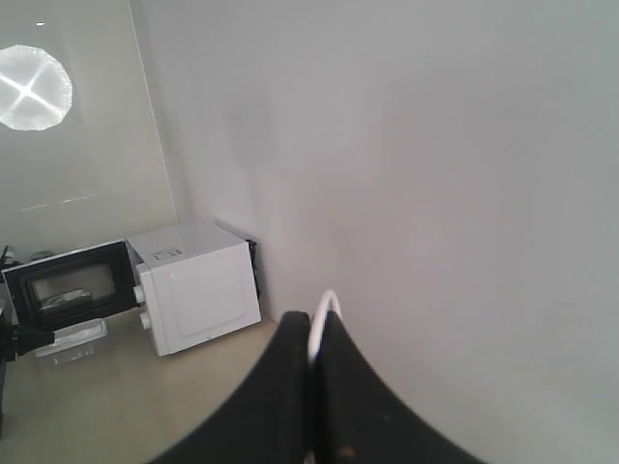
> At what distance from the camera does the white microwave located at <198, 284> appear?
52.0in
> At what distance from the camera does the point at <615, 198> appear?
18.3in
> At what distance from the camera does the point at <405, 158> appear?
28.3in
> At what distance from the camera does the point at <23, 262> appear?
65.0in
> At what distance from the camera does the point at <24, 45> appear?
73.1in
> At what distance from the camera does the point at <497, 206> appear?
23.3in
